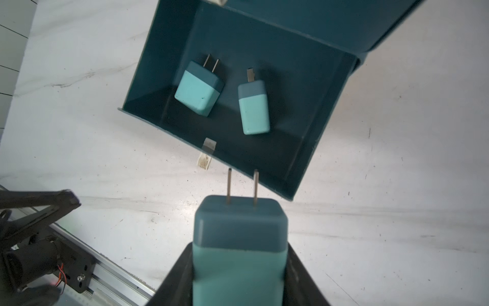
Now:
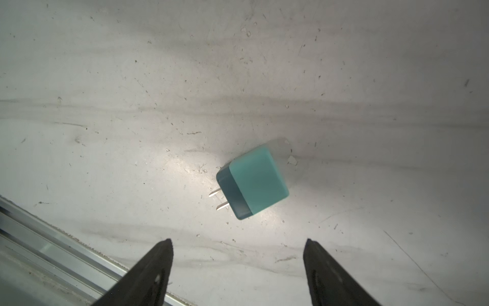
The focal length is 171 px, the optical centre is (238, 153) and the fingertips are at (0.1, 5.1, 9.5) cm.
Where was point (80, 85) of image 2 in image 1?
[157, 191]
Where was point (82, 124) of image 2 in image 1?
[156, 212]
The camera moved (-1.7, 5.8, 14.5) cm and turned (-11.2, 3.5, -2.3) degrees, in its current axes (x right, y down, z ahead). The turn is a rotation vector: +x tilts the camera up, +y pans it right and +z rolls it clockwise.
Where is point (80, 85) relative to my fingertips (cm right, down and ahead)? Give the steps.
In image 1: (157, 191)
Lens distortion: small, but non-square pixels can throw off triangulation
Depth by eye ~ 16.3 cm
Right of the camera ~ -15.0 cm
Down from the camera ~ -6.0 cm
Offset = (right, down, depth) - fingertips = (-15.0, -6.0, 16.3) - (0.1, 5.1, 9.5) = (-15.1, -11.1, 6.8) cm
Is that point where the fingertips would close? no
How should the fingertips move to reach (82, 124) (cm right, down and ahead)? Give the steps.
In image 1: (156, 212)
Lens distortion: small
Corrected for the turn = (156, 212) rotated by (11.2, -3.5, 2.3) degrees = (145, 174)
Shift in x = 145 - 82 = 63 px
Pixels from centre = 145 - 238 = -93 px
Depth = (focal length * move right - pixels from centre * move ahead) / shift = (171 * (-1.7) - (-93) * 14.5) / 63 = (-290.7 - (-1348.5)) / 63 = 1057.8 / 63 = 16.8 cm
Right of the camera ~ -15.3 cm
Down from the camera ~ -2.6 cm
Offset = (right, down, depth) - fingertips = (-15.3, -2.6, 16.8) - (0.1, 5.1, 9.5) = (-15.4, -7.7, 7.3) cm
Is that point where the fingertips would close? no
